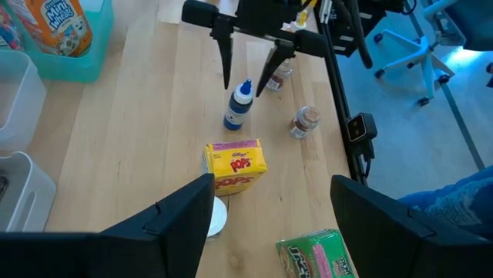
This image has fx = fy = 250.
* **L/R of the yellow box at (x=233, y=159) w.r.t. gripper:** Left
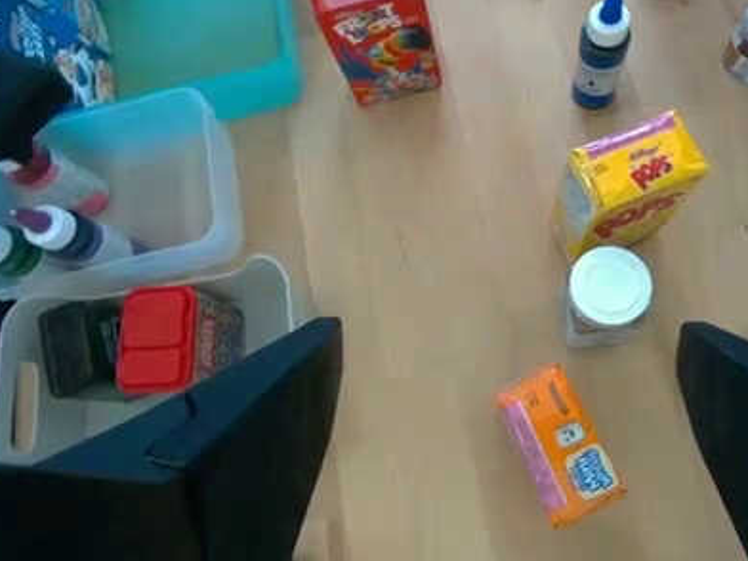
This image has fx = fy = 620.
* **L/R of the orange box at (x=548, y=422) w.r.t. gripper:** Right
